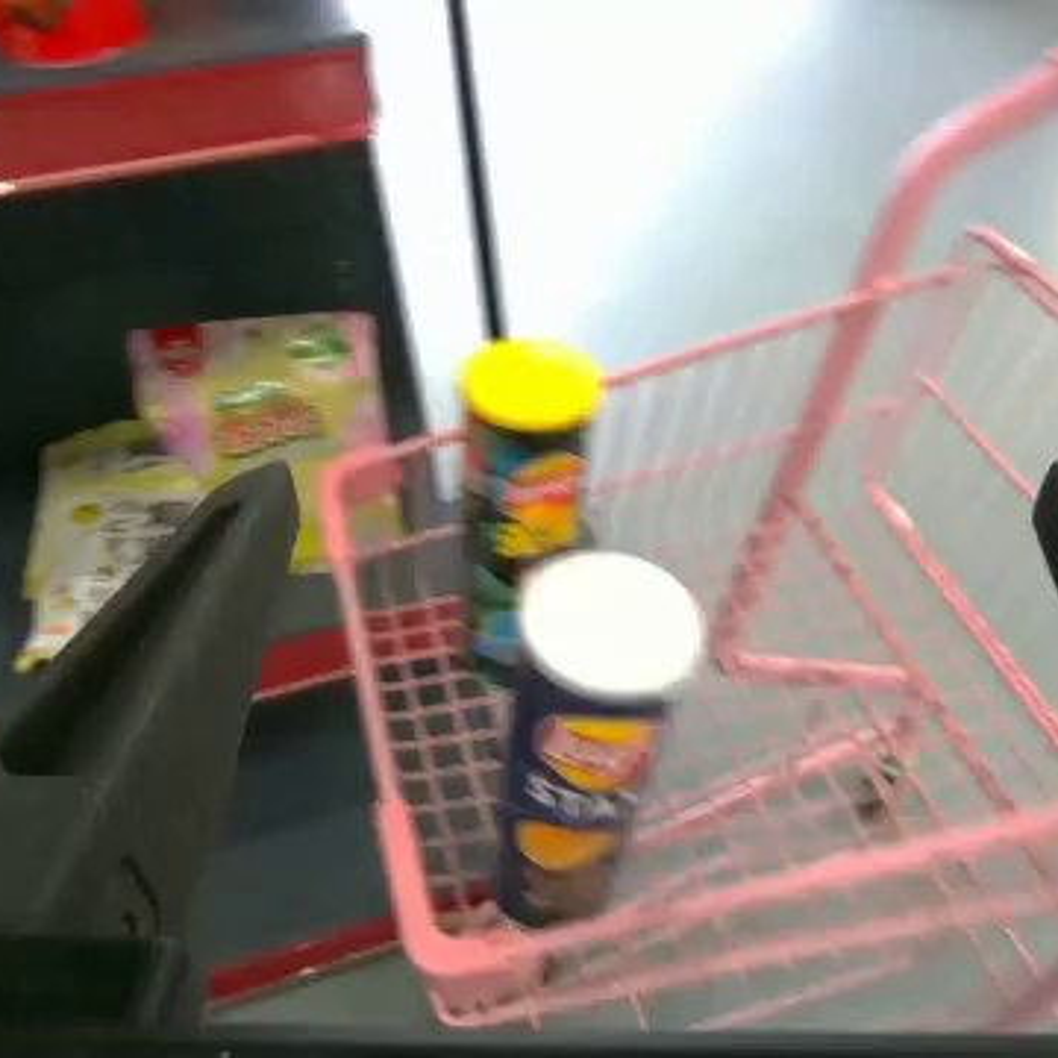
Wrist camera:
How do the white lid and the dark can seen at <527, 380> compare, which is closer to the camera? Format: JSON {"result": "white lid"}
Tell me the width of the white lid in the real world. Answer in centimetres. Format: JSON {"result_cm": 6.3}
